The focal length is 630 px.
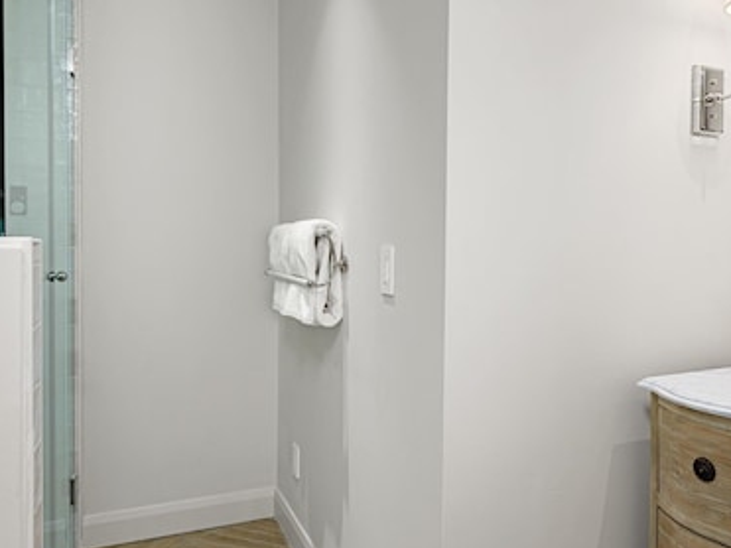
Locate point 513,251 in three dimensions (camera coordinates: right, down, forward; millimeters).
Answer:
(343, -54, 1438)

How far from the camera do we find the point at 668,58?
62.1 inches

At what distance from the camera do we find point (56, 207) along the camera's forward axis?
77.7 inches

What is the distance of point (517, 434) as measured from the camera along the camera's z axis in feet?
4.84

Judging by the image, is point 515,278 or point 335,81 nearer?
point 515,278

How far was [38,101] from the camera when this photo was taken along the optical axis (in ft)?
5.02

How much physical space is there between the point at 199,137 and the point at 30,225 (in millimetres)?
1368

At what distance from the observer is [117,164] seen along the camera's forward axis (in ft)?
8.63

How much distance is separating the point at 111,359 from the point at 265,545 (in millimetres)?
986

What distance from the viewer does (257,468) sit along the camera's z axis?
117 inches

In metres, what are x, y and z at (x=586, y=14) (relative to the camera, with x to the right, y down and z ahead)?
(0.54, -0.63, 1.46)

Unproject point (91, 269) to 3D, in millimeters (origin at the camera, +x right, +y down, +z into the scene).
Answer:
(-1096, -27, 2635)

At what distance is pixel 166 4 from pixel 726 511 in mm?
2625

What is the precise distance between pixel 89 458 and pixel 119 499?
217 mm

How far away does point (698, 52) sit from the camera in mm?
1615

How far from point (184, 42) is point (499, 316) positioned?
1.97 meters

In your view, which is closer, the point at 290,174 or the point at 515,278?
the point at 515,278

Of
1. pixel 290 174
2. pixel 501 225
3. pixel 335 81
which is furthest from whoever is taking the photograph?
pixel 290 174

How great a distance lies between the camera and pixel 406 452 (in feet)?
5.26

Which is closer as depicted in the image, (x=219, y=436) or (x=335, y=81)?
(x=335, y=81)

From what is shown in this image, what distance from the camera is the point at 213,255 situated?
281 centimetres

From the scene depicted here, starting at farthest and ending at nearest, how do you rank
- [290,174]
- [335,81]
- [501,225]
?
[290,174]
[335,81]
[501,225]

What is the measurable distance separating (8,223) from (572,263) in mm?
1205
